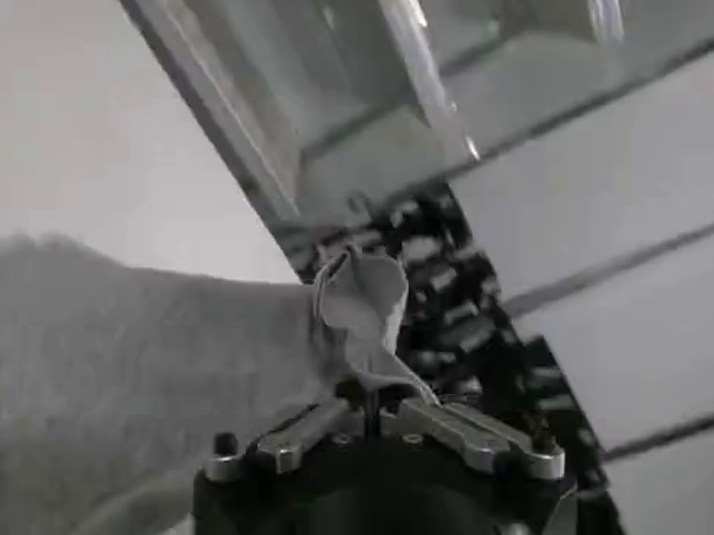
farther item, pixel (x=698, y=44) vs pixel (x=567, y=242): Pixel (x=567, y=242)
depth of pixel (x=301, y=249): 0.9 metres
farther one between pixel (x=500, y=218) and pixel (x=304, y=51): Pixel (x=500, y=218)
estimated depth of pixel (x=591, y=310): 2.1 metres
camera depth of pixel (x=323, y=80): 1.2 metres
